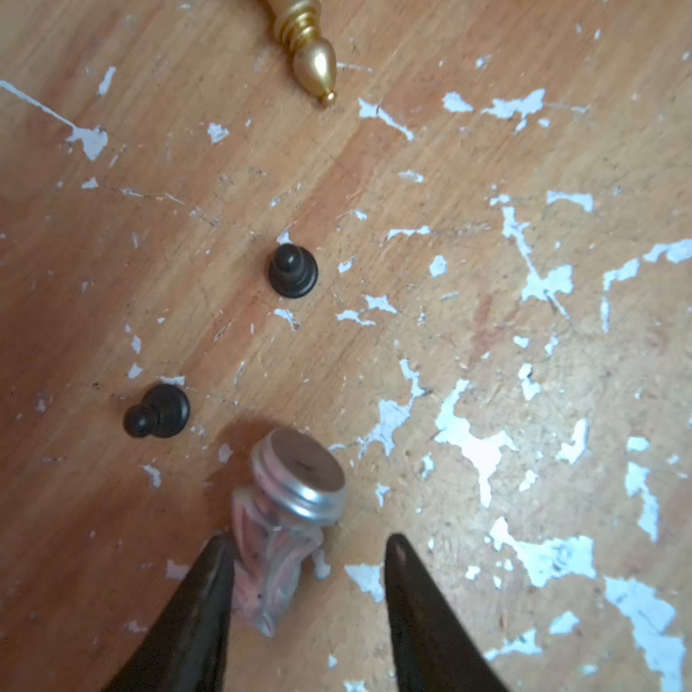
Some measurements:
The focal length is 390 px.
In the image from the wrist camera, what shift lines the gripper up on the dark pawn near x=158, y=416? Answer: Shift it 4.4 cm to the left and 1.5 cm up.
Sideways distance, fingertips to the gold pawn near x=297, y=30? Answer: 0.3 cm to the left, more or less.
in the cam frame, jaws up or down toward the gold pawn near x=297, y=30 Answer: The answer is up.
